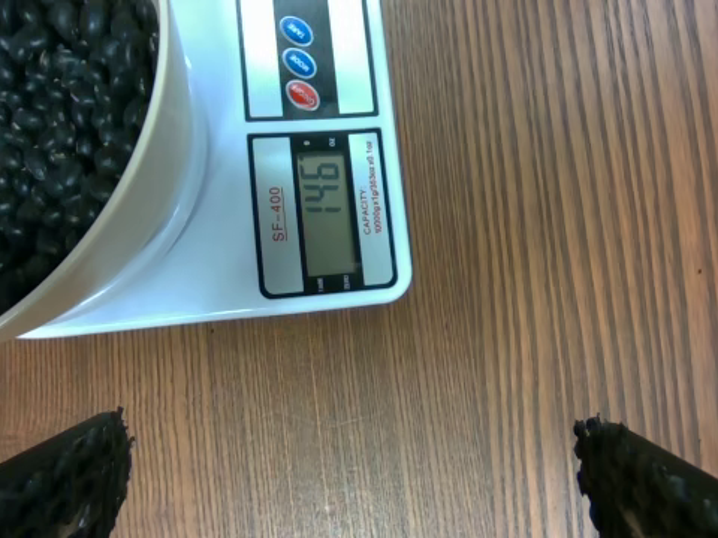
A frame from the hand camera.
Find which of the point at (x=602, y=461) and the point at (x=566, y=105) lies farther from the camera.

In this photo, of the point at (x=602, y=461) and the point at (x=566, y=105), the more distant one is the point at (x=566, y=105).

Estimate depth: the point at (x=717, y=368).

In this image, the depth of the point at (x=717, y=368) is roughly 21.4cm.

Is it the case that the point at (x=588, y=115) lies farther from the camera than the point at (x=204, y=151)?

Yes.

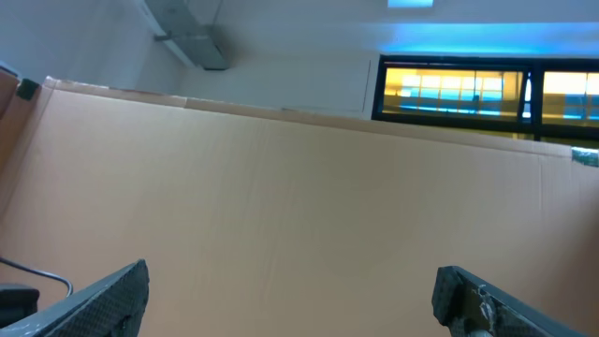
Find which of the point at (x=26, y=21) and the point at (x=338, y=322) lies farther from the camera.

In this photo, of the point at (x=26, y=21) and the point at (x=338, y=322), the more distant one is the point at (x=26, y=21).

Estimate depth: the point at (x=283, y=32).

In this image, the depth of the point at (x=283, y=32) is roughly 292.7cm.

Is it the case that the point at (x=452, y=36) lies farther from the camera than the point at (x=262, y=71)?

No.

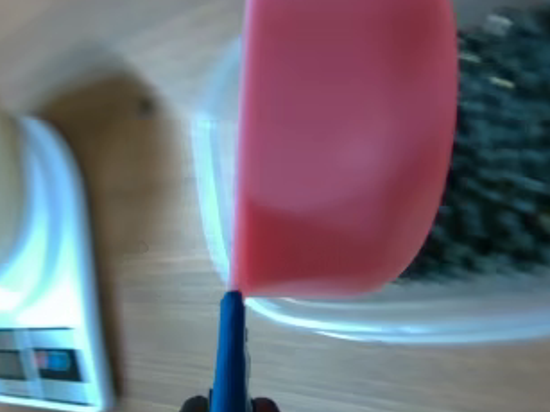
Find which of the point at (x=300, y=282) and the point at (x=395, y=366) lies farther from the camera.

In this photo, of the point at (x=300, y=282) and the point at (x=395, y=366), the more distant one is the point at (x=395, y=366).

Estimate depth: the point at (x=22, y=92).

In this image, the depth of the point at (x=22, y=92) is roughly 44.8cm.

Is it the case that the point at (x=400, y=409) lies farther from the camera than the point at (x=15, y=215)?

No.

